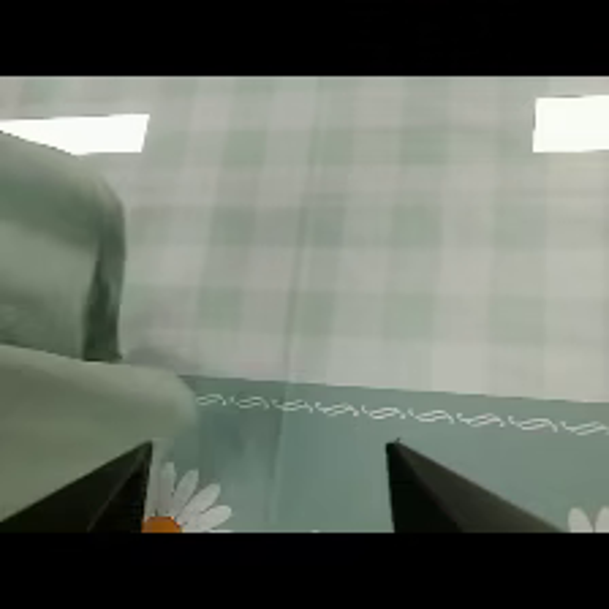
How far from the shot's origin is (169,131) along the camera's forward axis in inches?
23.65

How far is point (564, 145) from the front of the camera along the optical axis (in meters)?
0.508

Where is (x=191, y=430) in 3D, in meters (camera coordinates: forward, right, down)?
(0.504, -0.059, 0.075)

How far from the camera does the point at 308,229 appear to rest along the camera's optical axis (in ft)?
1.764

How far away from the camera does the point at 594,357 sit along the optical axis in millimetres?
451

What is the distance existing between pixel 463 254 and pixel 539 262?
0.056 meters

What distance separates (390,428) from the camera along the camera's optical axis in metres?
0.469

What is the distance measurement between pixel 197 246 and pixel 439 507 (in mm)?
435

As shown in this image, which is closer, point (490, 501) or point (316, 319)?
point (490, 501)

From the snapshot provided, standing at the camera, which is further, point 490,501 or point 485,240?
point 485,240

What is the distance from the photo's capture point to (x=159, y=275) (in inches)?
21.88

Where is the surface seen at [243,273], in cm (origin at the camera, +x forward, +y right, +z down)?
(53.9, -1.8, -5.6)

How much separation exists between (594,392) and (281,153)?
32.4 centimetres

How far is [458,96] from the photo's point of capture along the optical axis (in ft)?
1.781

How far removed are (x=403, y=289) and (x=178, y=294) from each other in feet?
0.633

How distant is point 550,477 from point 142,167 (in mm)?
438

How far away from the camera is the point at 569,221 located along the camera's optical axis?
1.594 feet

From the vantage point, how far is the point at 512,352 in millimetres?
467

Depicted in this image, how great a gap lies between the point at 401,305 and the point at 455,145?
0.150 m

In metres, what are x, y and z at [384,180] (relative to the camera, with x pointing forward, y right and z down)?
(0.535, 0.103, -0.135)
